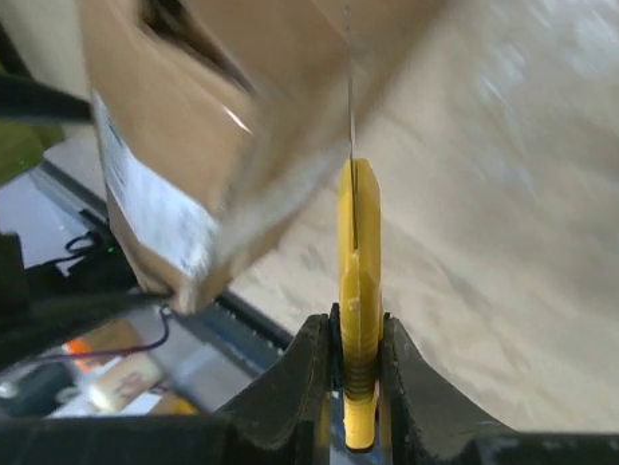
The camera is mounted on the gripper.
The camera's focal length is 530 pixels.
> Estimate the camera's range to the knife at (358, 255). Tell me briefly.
That's 10.6 centimeters.
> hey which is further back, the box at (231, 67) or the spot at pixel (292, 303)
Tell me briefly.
The spot at pixel (292, 303) is deeper.
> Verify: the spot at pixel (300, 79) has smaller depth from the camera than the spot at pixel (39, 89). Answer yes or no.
yes
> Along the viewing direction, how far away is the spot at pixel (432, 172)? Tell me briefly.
Estimated at 20.3 centimeters.
